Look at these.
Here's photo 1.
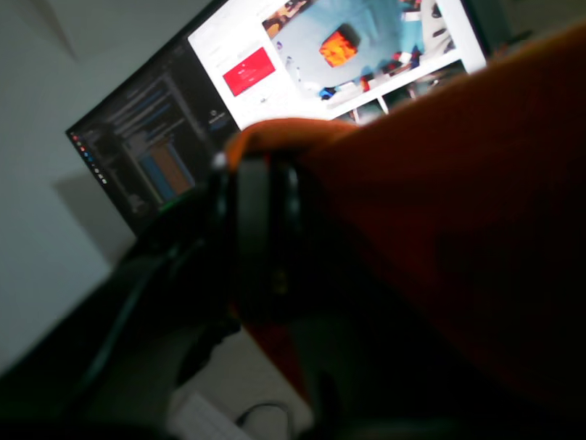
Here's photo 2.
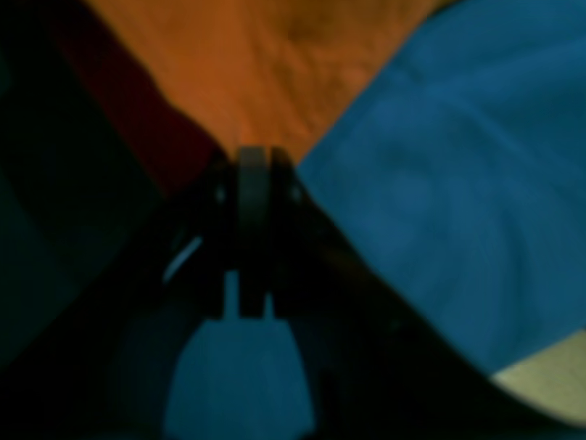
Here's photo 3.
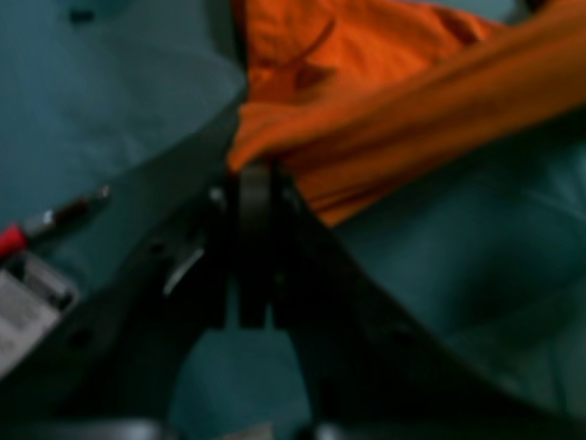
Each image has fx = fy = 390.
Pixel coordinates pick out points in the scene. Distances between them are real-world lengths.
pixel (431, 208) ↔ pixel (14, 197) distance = 0.325 m
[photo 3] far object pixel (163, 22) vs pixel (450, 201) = Pixel (450, 201)
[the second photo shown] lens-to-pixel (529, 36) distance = 0.237 m
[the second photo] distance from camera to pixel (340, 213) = 0.201 m
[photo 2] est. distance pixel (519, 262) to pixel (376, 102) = 0.119 m
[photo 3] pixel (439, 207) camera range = 0.361 m
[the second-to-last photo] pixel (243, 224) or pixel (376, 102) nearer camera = Pixel (243, 224)
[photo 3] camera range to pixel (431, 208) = 0.358 m
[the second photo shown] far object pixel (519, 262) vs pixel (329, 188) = Pixel (519, 262)
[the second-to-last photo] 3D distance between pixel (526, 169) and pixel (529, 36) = 0.076 m
